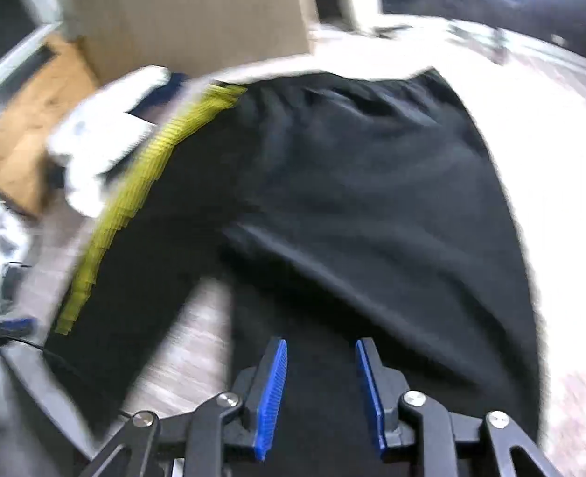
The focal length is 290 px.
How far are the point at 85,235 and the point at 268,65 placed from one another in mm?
361

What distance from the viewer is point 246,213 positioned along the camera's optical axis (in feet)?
0.785

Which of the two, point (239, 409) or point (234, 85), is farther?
point (234, 85)

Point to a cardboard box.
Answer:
(189, 10)

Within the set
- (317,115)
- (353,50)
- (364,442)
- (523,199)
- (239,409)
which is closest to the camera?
(239,409)

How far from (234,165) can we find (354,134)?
119mm

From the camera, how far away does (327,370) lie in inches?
6.38

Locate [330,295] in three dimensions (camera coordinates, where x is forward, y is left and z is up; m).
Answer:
(0.183, -0.024, -0.037)

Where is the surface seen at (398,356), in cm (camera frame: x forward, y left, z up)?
(15.2, -6.2, -6.9)

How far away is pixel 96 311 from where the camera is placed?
0.239 m

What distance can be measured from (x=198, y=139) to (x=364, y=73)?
0.718 ft

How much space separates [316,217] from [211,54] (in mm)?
425

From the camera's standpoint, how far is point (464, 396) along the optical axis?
0.418ft

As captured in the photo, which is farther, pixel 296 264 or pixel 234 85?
pixel 234 85

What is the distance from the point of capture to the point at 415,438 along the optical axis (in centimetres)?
5.7

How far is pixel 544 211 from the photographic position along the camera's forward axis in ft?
0.541

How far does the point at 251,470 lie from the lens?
0.449 feet

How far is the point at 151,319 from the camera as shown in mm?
217
